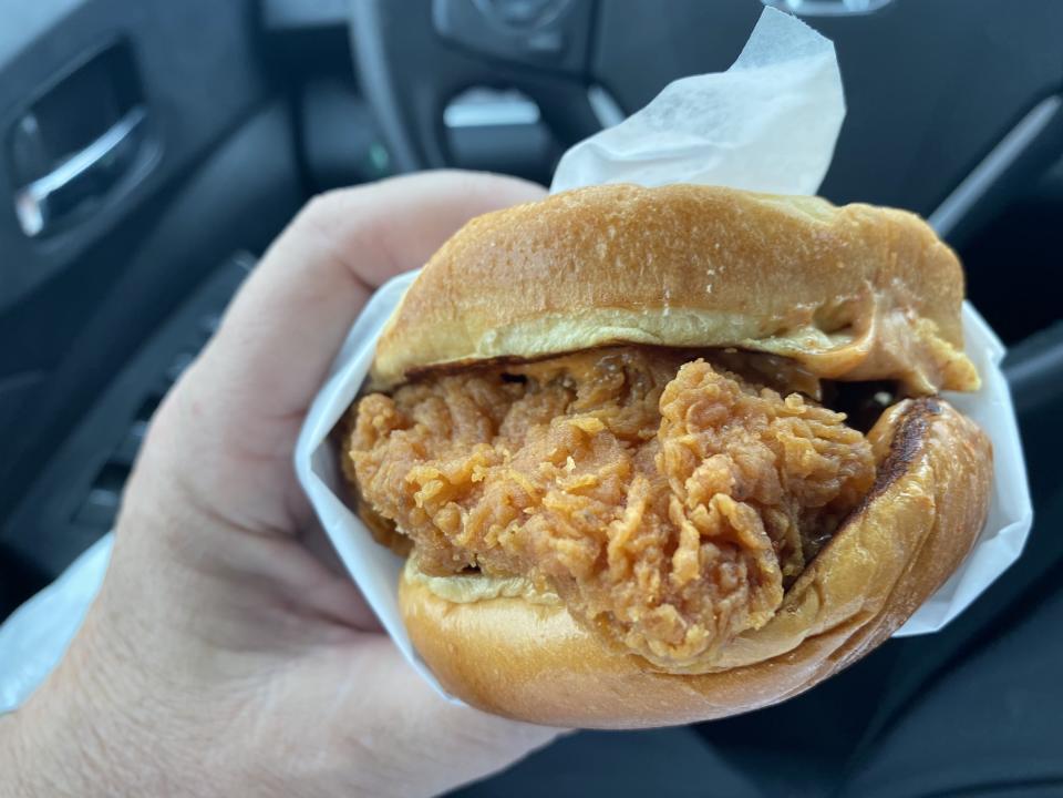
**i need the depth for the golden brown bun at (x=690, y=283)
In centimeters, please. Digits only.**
22.4

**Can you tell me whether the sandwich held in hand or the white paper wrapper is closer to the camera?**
sandwich held in hand

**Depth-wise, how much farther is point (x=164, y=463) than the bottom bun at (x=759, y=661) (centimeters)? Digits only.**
9.7

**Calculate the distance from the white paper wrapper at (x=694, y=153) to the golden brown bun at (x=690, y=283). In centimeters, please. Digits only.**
4.5

